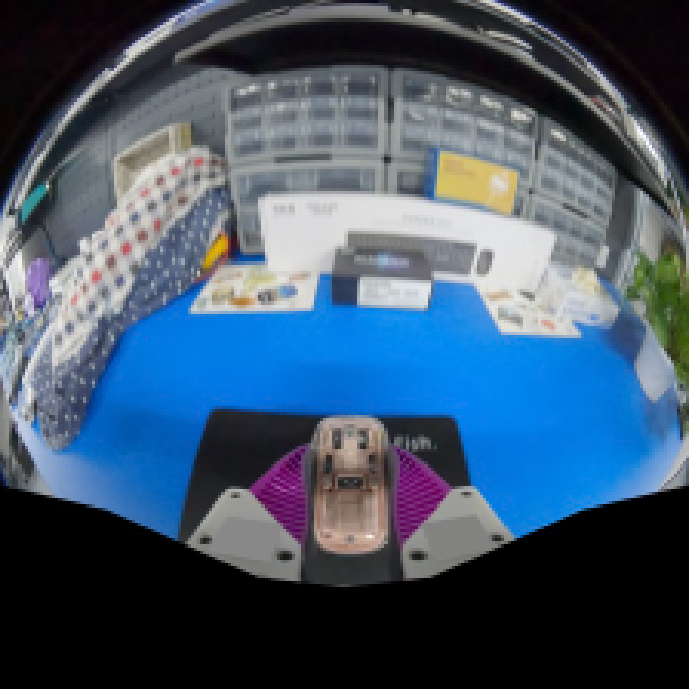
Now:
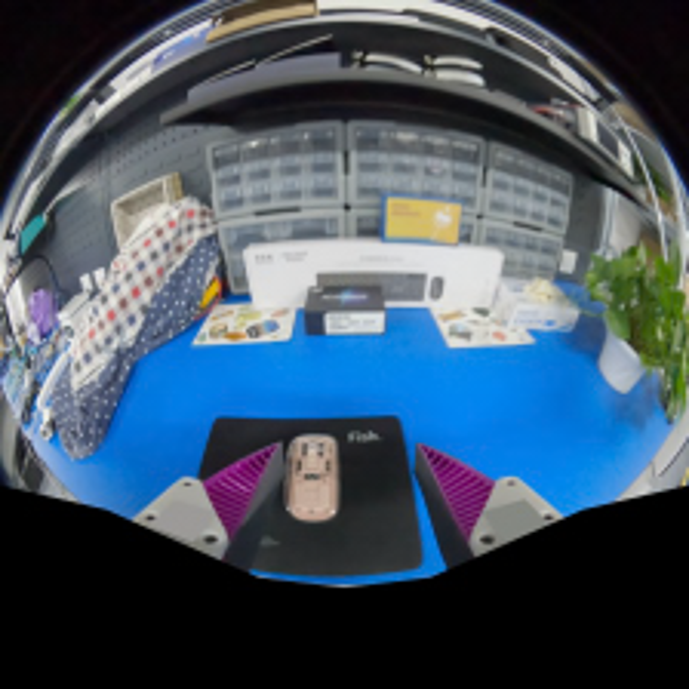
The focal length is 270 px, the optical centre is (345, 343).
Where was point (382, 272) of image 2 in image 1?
[427, 236]
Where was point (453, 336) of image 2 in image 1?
[503, 319]
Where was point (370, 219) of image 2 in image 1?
[413, 176]
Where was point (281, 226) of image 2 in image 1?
[306, 175]
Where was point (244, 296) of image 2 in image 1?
[256, 257]
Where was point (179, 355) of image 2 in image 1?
[174, 323]
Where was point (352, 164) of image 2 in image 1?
[396, 113]
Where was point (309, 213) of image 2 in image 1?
[341, 163]
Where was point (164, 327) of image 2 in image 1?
[158, 290]
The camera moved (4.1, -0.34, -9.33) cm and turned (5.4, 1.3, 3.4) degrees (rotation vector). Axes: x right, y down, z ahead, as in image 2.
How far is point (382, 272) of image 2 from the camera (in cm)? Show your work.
Match in image 1: (427, 236)
Lens distortion: too large to triangulate
Estimated depth ~ 51.3 cm
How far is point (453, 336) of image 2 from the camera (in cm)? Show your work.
Match in image 1: (503, 319)
Lens distortion: too large to triangulate
Estimated depth ~ 48.3 cm
